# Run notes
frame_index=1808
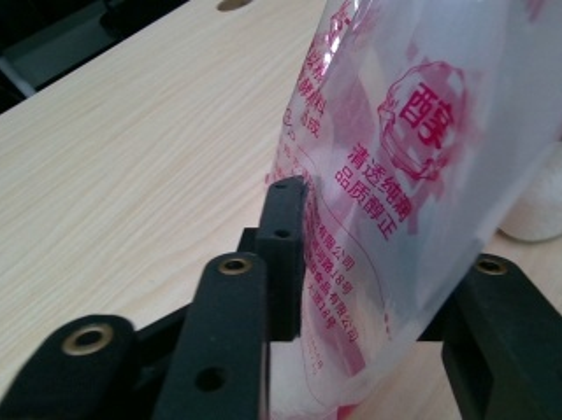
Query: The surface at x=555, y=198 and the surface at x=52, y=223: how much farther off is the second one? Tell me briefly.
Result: I'd say 13.9 cm.
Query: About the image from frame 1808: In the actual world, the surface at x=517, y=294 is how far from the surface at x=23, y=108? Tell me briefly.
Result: Just about 49.6 cm.
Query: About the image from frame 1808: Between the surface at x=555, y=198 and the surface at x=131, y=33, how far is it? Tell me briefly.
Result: Estimated: 124.1 cm.
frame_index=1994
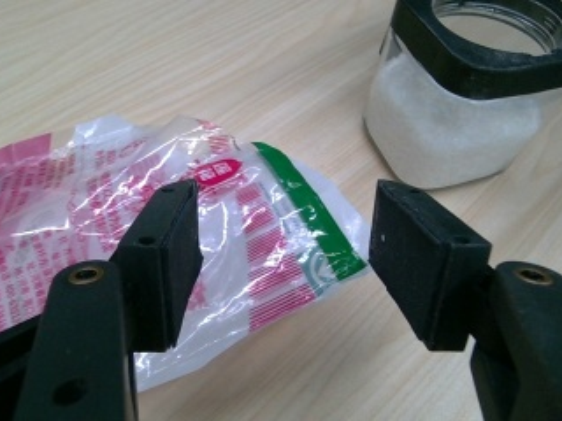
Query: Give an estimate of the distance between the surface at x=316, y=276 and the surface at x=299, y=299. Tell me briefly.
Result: About 1.1 cm.
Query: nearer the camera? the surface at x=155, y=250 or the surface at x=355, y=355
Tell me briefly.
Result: Pretty sure it's the surface at x=155, y=250.
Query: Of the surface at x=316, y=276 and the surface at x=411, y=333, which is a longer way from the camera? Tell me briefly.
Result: The surface at x=411, y=333.
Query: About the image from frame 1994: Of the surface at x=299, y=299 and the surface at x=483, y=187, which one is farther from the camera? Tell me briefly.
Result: The surface at x=483, y=187 is deeper.
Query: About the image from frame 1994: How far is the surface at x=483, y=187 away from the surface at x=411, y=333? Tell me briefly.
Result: Just about 10.4 cm.
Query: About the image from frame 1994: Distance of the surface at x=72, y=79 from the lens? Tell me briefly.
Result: The depth is 25.8 cm.
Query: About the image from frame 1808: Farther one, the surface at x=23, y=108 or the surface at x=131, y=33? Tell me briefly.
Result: The surface at x=131, y=33 is more distant.
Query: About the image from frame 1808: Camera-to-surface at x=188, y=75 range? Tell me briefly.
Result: That's 37.4 cm.
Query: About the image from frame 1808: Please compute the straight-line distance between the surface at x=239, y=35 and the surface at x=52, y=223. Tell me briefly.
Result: 25.5 cm
